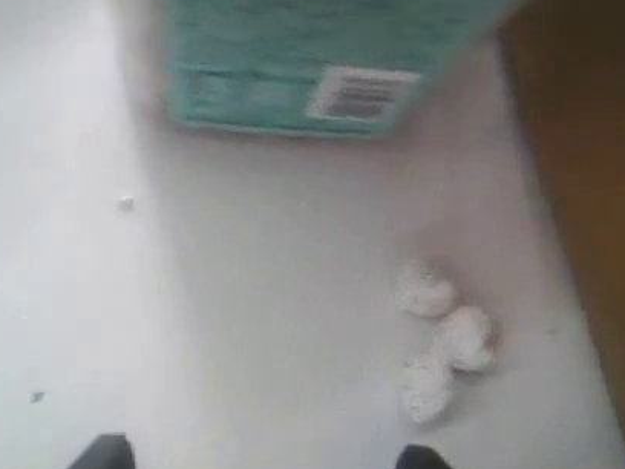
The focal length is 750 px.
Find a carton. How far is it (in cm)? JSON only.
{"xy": [304, 54], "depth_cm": 16.8}
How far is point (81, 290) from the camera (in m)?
0.231
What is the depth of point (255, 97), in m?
0.196
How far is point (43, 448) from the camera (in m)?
0.227
